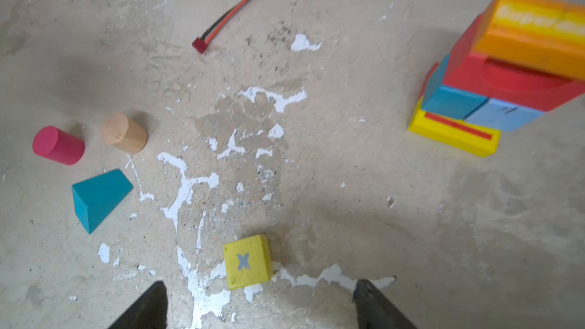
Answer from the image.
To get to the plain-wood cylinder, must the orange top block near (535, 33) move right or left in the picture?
left

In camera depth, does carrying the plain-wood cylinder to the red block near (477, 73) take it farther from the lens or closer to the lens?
closer

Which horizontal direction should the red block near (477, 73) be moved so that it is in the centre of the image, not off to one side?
left

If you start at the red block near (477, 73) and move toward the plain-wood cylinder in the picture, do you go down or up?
down

